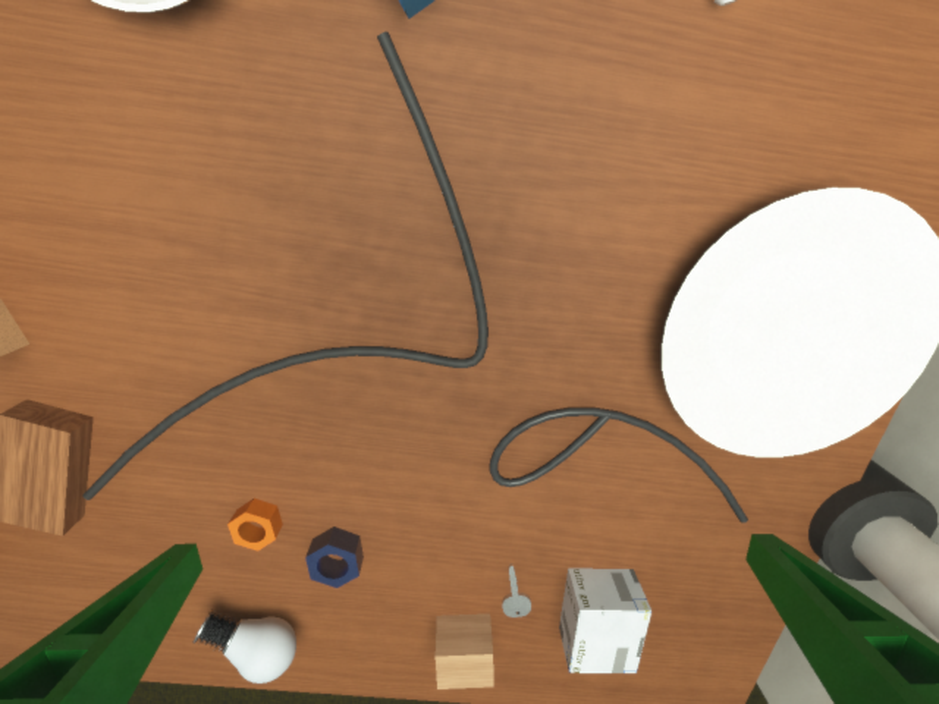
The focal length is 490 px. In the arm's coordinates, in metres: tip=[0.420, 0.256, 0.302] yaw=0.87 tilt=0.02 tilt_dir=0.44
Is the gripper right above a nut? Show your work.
Nut: pixel (330, 565)
Going straight down, the gripper lands at: (461, 280)
Gap right in the image ≈ -0.112 m
Gap up in the image ≈ -0.230 m
Image right, in the arm's axes = (cos(yaw), sin(yaw)) = (cos(0.87), sin(0.87)) = (0.645, 0.764)
Image up, in the arm's axes = (-sin(yaw), cos(yaw)) = (-0.764, 0.645)
Move = gap right × image right + gap up × image up = -0.112 × (0.645, 0.764) + (-0.230) × (-0.764, 0.645) = (0.103, -0.234) m
Goal = tip + move = (0.420, 0.256) + (0.103, -0.234) = (0.523, 0.022) m
Distance to move = √(0.103² + (-0.234)²) = 0.256 m
Lined up (within 0.02 m)? 0.256 ≥ 0.02, so no
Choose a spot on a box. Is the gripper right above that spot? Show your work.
Box: pixel (603, 621)
Going straight down, the gripper lands at: (461, 280)
Gap right in the image ≈ 0.102 m
Gap up in the image ≈ -0.261 m
Image right, in the arm's axes = (cos(yaw), sin(yaw)) = (cos(0.87), sin(0.87)) = (0.645, 0.764)
Image up, in the arm's axes = (-sin(yaw), cos(yaw)) = (-0.764, 0.645)
Move = gap right × image right + gap up × image up = 0.102 × (0.645, 0.764) + (-0.261) × (-0.764, 0.645) = (0.265, -0.090) m
Goal = tip + move = (0.420, 0.256) + (0.265, -0.090) = (0.685, 0.166) m
Distance to move = √(0.265² + (-0.090)²) = 0.280 m
Lined up (within 0.02 m)? 0.280 ≥ 0.02, so no
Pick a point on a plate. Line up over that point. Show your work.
Plate: pixel (804, 323)
Going straight down, the gripper lands at: (461, 280)
Gap right in the image ≈ 0.234 m
Gap up in the image ≈ -0.035 m
Image right, in the arm's axes = (cos(yaw), sin(yaw)) = (cos(0.87), sin(0.87)) = (0.645, 0.764)
Image up, in the arm's axes = (-sin(yaw), cos(yaw)) = (-0.764, 0.645)
Move = gap right × image right + gap up × image up = 0.234 × (0.645, 0.764) + (-0.035) × (-0.764, 0.645) = (0.178, 0.156) m
Goal = tip + move = (0.420, 0.256) + (0.178, 0.156) = (0.598, 0.412) m
Distance to move = √(0.178² + 0.156²) = 0.237 m
Lined up to begin with (within 0.02 m)? 0.237 ≥ 0.02, so no
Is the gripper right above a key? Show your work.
Key: pixel (515, 599)
Going straight down, the gripper lands at: (461, 280)
Gap right in the image ≈ 0.039 m
Gap up in the image ≈ -0.279 m
Image right, in the arm's axes = (cos(yaw), sin(yaw)) = (cos(0.87), sin(0.87)) = (0.645, 0.764)
Image up, in the arm's axes = (-sin(yaw), cos(yaw)) = (-0.764, 0.645)
Move = gap right × image right + gap up × image up = 0.039 × (0.645, 0.764) + (-0.279) × (-0.764, 0.645) = (0.238, -0.150) m
Goal = tip + move = (0.420, 0.256) + (0.238, -0.150) = (0.658, 0.106) m
Distance to move = √(0.238² + (-0.150)²) = 0.281 m
Lined up (within 0.02 m)? 0.281 ≥ 0.02, so no
